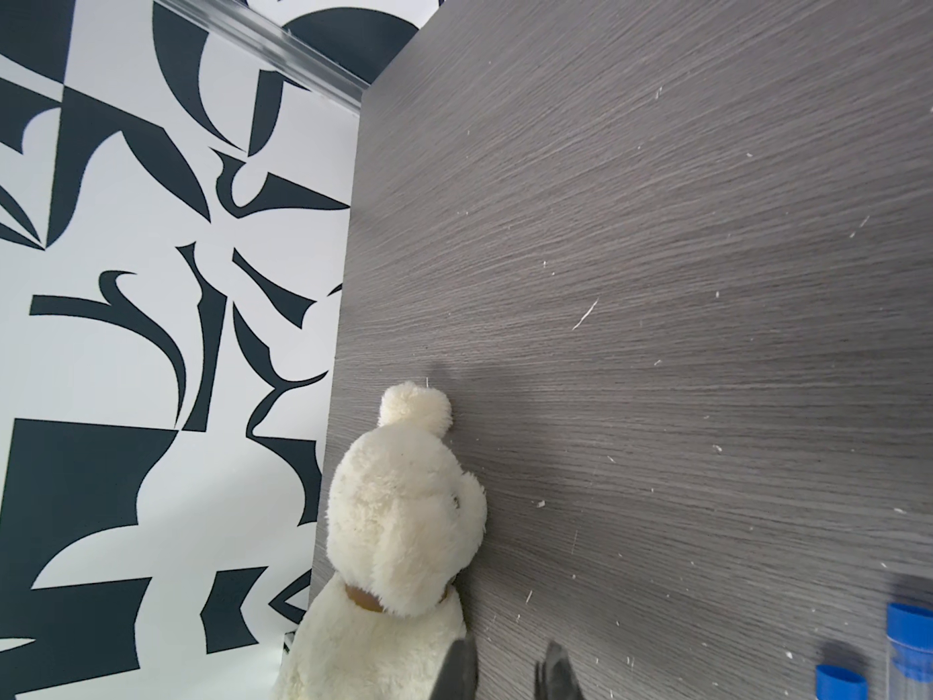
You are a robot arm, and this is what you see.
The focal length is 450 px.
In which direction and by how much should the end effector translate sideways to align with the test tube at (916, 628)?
right: 128 mm
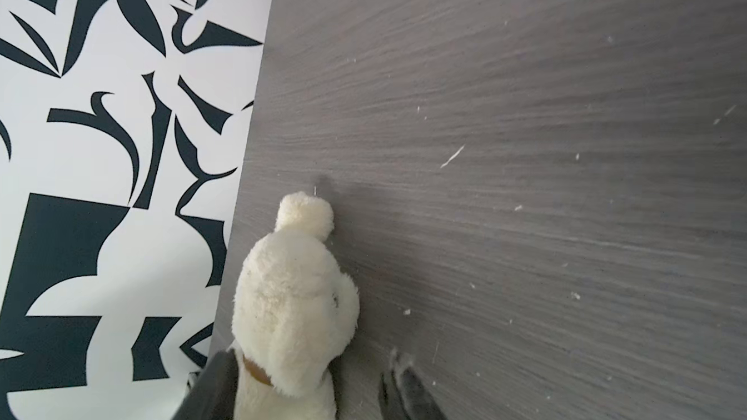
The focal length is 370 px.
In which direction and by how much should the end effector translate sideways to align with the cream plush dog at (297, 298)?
left: 19 mm
